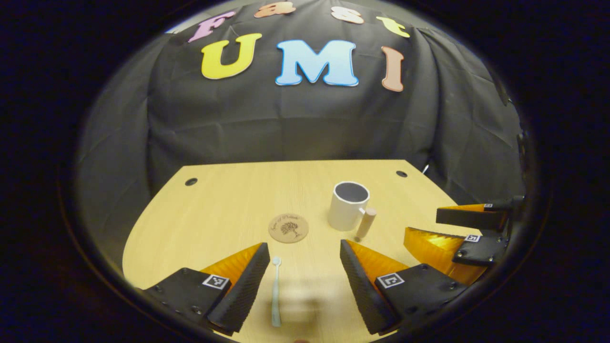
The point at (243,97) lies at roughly 60.9 cm from the camera.
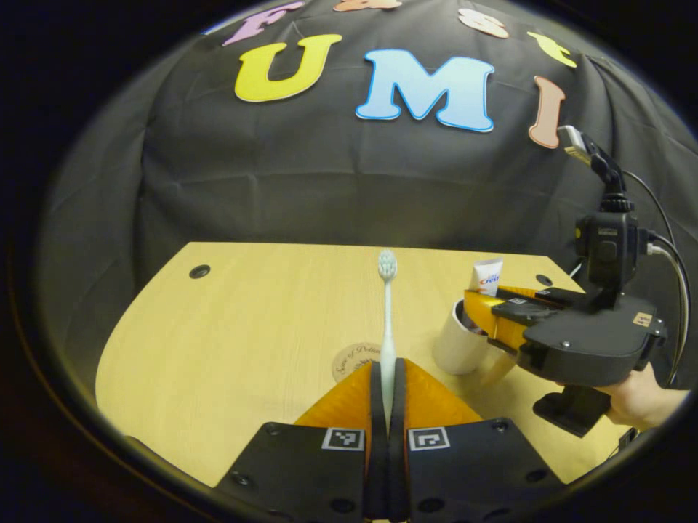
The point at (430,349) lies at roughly 34.2 cm from the camera.
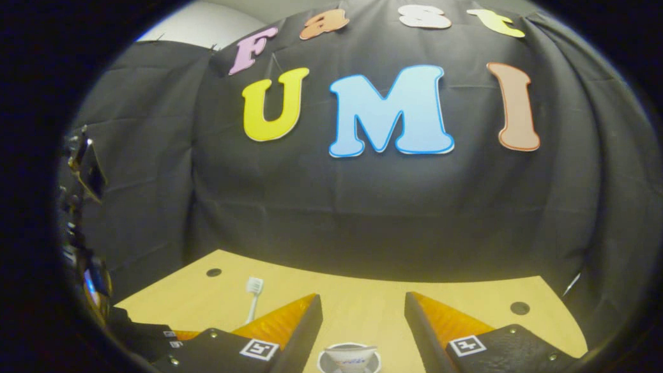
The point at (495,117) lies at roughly 39.5 cm from the camera.
